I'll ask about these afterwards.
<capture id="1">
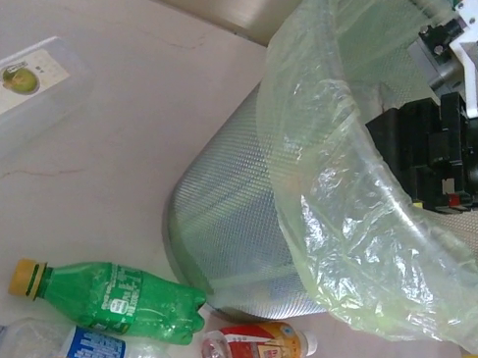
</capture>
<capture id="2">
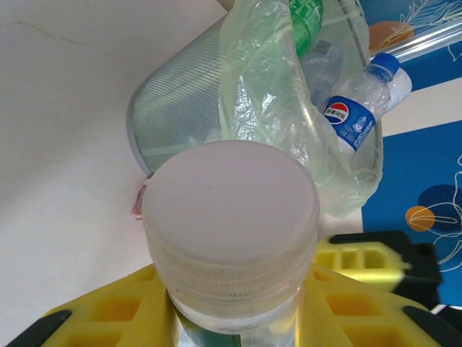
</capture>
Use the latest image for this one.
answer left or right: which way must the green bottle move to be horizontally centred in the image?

left

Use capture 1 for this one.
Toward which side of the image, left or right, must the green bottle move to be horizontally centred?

right

